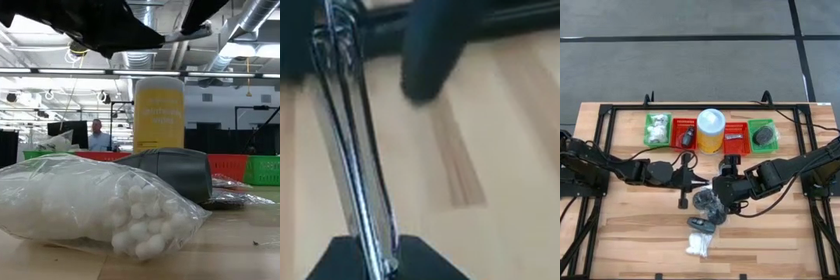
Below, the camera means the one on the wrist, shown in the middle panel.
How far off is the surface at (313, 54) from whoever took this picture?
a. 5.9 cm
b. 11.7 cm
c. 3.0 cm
b
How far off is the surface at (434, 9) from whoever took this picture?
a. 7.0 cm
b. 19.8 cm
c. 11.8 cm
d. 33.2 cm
c
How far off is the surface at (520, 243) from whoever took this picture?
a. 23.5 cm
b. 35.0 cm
b
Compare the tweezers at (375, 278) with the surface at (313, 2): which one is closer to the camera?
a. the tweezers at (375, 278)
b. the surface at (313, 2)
a
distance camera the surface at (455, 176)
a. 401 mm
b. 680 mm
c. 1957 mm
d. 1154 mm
a
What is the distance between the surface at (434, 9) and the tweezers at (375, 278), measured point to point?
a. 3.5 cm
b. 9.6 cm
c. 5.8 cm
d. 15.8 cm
c
